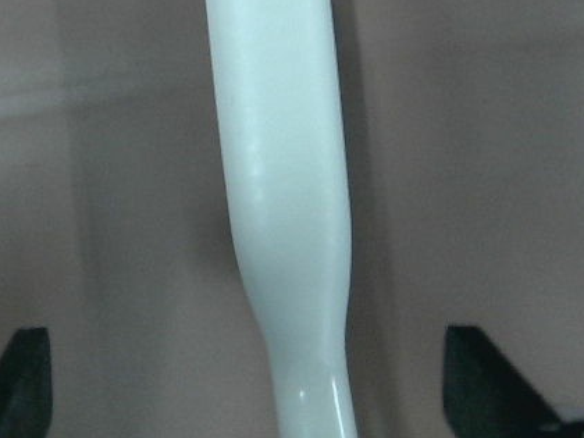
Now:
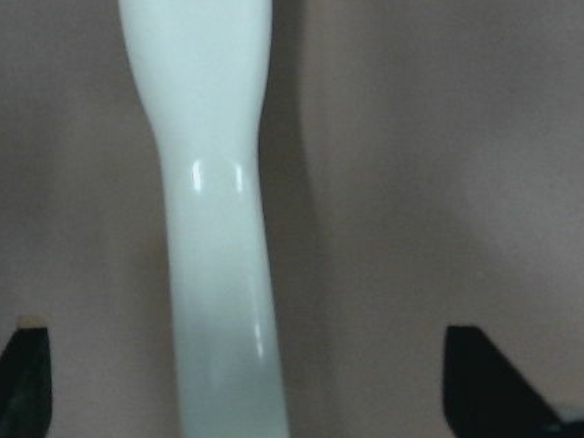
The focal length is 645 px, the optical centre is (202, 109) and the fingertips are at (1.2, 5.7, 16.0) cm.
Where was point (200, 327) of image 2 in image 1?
out of view
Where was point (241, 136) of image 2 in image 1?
[332, 348]
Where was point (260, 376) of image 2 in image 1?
out of view
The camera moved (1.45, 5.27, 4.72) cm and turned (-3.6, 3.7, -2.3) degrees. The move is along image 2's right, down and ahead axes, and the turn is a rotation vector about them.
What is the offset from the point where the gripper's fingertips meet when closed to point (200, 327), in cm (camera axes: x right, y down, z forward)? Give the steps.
In image 1: out of view, so can't triangulate
Depth ~ 15.4 cm
Right of the camera = (x - centre x) * depth / focal length = (200 - 202) * 15.4 / 645 = 0.0 cm
Down from the camera = (y - centre y) * depth / focal length = (327 - 109) * 15.4 / 645 = 5.2 cm
From the fingertips = (right, down, depth) - fingertips = (0.0, 5.2, 15.4) - (1.2, 5.7, 16.0) = (-1.2, -0.5, -0.6) cm
Is that point where the fingertips would close? yes
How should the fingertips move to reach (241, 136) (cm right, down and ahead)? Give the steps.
In image 1: (332, 348)
Lens distortion: small
With the camera's turn undone = (332, 348) rotated by (3.6, -3.7, 2.3) degrees = (278, 305)
Disparity in y = 305 - 136 = 169 px
Pixels from centre = 305 - 109 = 196 px
Depth = (focal length * move down - pixels from centre * move ahead) / disparity = (645 * 5.27 - 196 * 4.72) / 169 = (3399.15 - 925.12) / 169 = 2474.03 / 169 = 14.6 cm
Right of the camera = (x - centre x) * depth / focal length = (241 - 202) * 14.6 / 645 = 0.9 cm
Down from the camera = (y - centre y) * depth / focal length = (136 - 109) * 14.6 / 645 = 0.6 cm
From the fingertips = (right, down, depth) - fingertips = (0.9, 0.6, 14.6) - (1.2, 5.7, 16.0) = (-0.3, -5.1, -1.4) cm
Is that point where the fingertips would close? no
